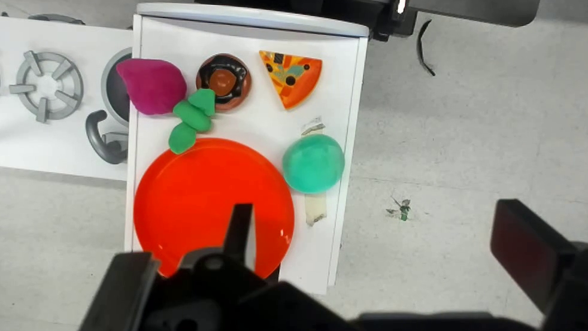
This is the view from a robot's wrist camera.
Which is nearest the camera out of point (529, 90) and the tabletop at (267, 125)? Use a full sentence. Between the tabletop at (267, 125) and point (529, 90), the nearer to the camera turns out to be the tabletop at (267, 125).
How far does the tabletop at (267, 125) sit from the orange plate at (195, 194) in centimetres? No need to be exact. Use a full sentence. Measured in 3D, the distance from the orange plate at (195, 194) to the tabletop at (267, 125) is 12 centimeters.
How far back from the lens is the orange plate at (195, 194) in centimetres? No need to be exact. Use a full sentence. In camera coordinates, the orange plate at (195, 194) has a depth of 51 centimeters.
Work out whether point (547, 160) or point (561, 272) is the more distant one. Use a full sentence. Depth comparison of point (547, 160) and point (561, 272): the farther is point (547, 160).
how far away is point (446, 266) from the camera in this shot
[centimetres] No need to be exact. Use a full sentence. The estimated depth of point (446, 266) from the camera is 141 centimeters.
Which is the far one, point (66, 246) or point (144, 297)? Use a full sentence. Of point (66, 246) and point (144, 297), the camera is farther from point (66, 246).
